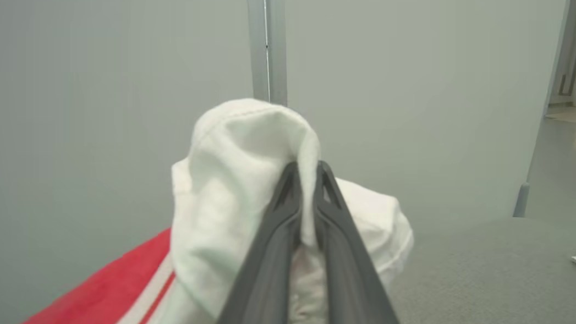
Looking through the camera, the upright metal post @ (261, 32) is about 468 millimetres away.
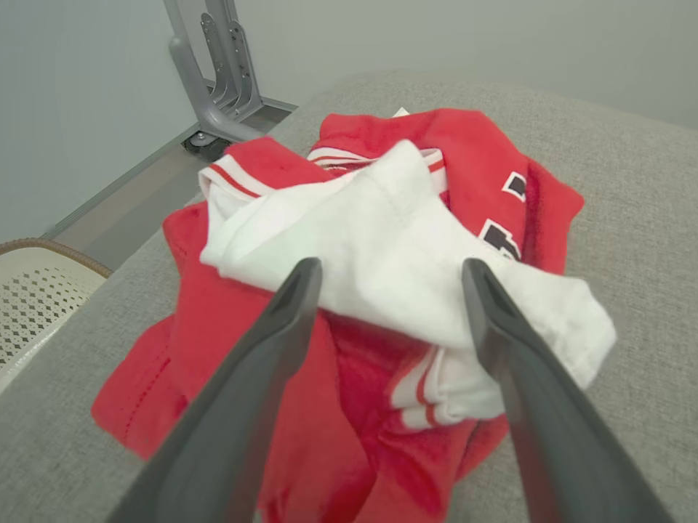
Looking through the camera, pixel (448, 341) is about 97 millimetres away.
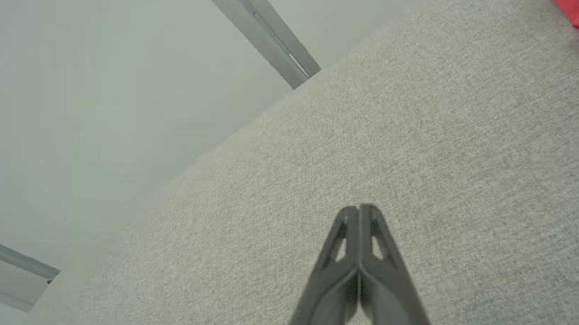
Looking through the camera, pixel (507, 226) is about 136 millimetres away.
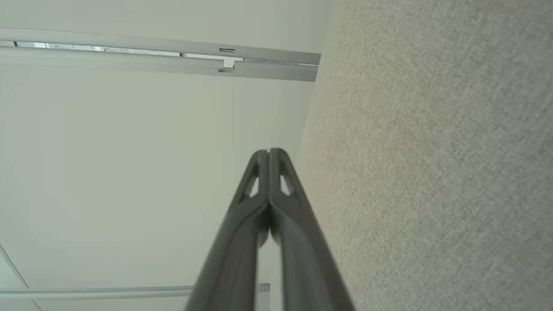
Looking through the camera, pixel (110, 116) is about 692 millimetres away.
